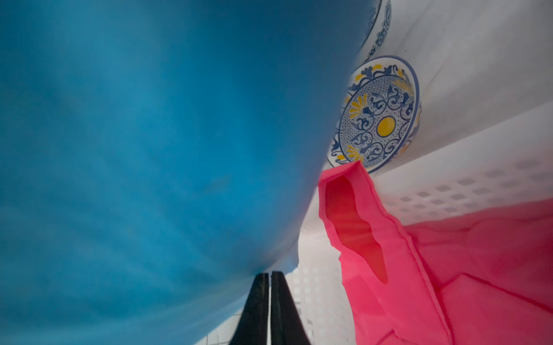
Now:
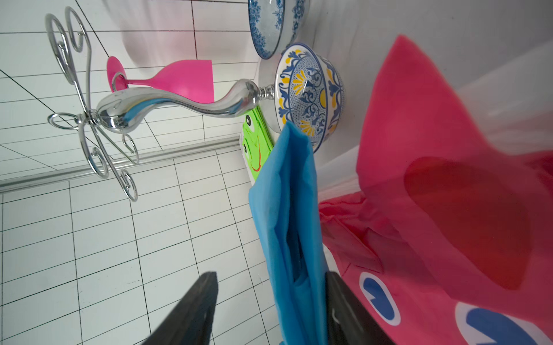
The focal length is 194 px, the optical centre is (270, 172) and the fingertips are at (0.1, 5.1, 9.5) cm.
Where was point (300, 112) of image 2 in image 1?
[349, 137]
